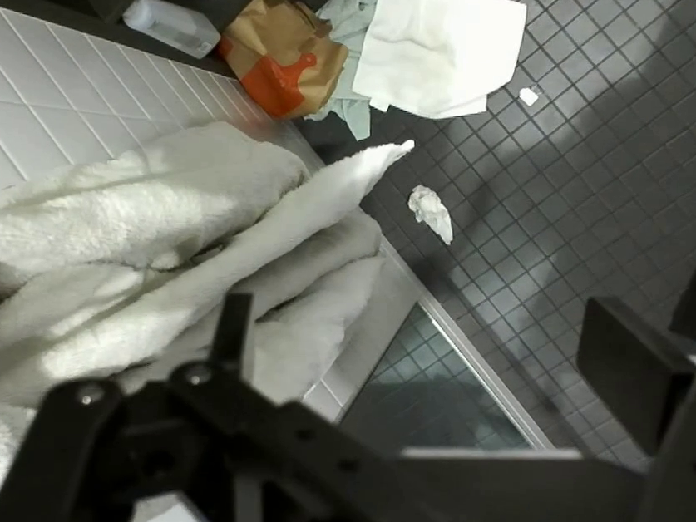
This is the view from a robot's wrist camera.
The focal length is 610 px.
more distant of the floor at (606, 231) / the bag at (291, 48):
The floor.
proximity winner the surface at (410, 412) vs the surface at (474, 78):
The surface at (474, 78).
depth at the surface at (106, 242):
0.282 m.
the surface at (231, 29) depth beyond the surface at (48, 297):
0.870 m.
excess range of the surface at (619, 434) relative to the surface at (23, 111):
0.856 m.
